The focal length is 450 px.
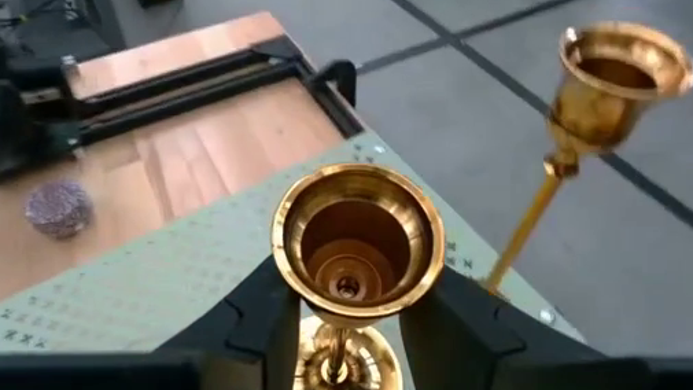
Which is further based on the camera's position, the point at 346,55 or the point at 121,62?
the point at 346,55

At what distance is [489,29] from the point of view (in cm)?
227.4

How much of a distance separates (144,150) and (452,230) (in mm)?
405

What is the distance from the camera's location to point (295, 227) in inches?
3.68

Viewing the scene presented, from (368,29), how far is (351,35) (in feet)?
0.312

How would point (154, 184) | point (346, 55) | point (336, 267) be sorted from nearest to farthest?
point (336, 267) < point (154, 184) < point (346, 55)

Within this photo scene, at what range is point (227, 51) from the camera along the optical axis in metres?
0.679

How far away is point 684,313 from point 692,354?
123 mm

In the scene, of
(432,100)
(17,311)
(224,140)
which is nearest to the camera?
(17,311)

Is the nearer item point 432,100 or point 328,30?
point 432,100

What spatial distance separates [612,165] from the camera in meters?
1.724

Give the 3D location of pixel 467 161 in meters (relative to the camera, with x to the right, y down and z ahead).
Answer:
(0.447, -0.126, 1.703)

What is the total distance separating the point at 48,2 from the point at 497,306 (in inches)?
93.93

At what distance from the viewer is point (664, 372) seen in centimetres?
3.8

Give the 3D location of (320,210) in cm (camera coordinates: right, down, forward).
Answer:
(-0.6, 0.3, 9.7)

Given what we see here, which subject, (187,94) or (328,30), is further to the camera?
(328,30)

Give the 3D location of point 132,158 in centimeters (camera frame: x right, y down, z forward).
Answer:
(-26.7, -4.5, 53.5)

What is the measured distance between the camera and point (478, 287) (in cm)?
8.3

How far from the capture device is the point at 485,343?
0.211 feet

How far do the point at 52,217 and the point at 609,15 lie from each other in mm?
2735

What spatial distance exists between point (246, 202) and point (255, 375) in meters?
0.285

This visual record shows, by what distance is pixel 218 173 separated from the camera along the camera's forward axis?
1.717ft

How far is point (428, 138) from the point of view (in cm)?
177.5
